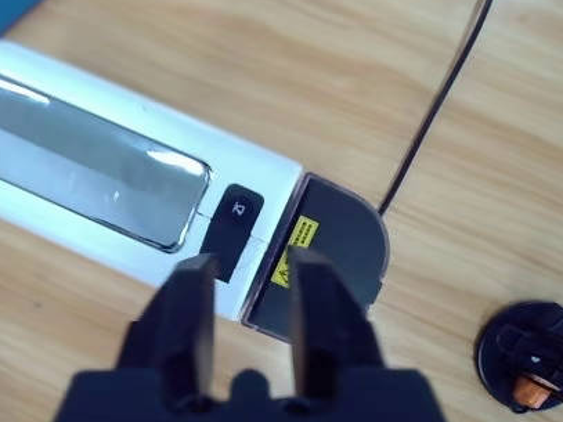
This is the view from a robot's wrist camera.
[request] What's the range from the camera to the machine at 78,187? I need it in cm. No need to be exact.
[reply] About 21 centimetres.
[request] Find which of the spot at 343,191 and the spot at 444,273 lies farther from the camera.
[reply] The spot at 444,273.
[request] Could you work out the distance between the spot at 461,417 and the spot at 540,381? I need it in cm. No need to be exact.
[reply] About 9 centimetres.
